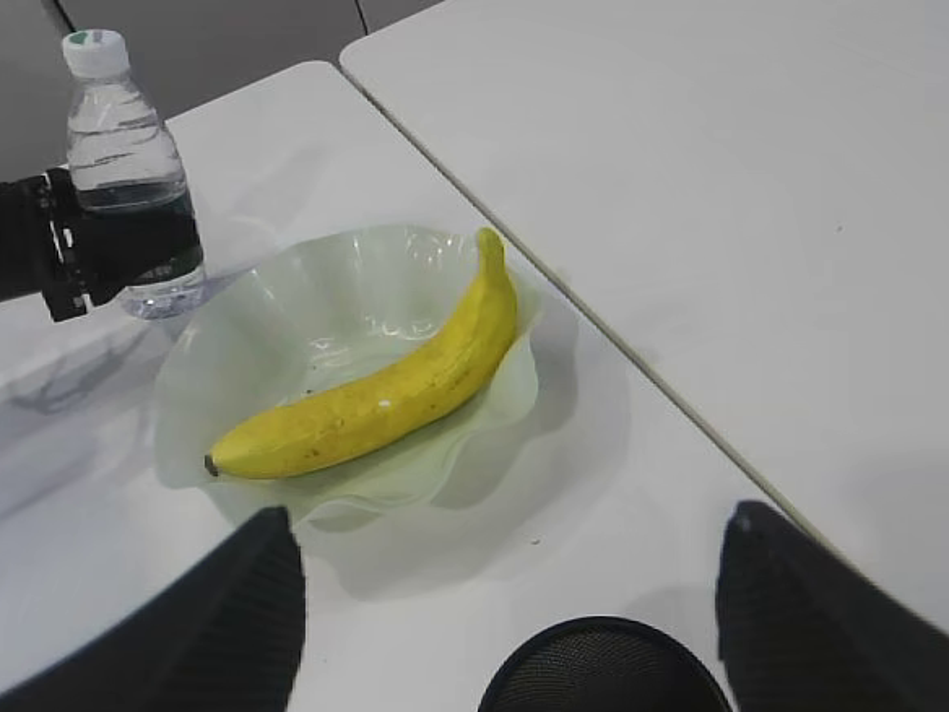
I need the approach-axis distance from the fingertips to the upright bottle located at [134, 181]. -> 37.6cm
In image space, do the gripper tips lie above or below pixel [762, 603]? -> above
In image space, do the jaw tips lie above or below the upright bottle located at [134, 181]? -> below
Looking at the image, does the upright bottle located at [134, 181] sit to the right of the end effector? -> no
